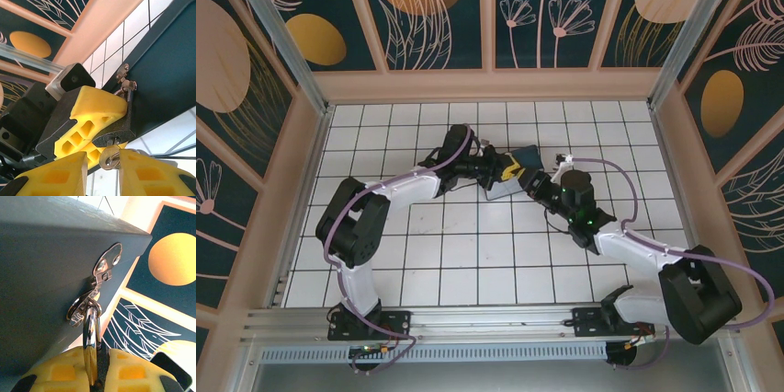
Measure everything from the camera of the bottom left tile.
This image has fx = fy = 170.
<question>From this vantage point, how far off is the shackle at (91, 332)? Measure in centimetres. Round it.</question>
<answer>Estimated at 7 centimetres.</answer>
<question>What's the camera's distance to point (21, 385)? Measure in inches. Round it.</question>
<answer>2 inches or so.</answer>
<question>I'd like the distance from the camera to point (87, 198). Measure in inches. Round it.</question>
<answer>Its depth is about 12 inches.</answer>
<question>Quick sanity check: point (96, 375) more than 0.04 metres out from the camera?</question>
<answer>yep</answer>
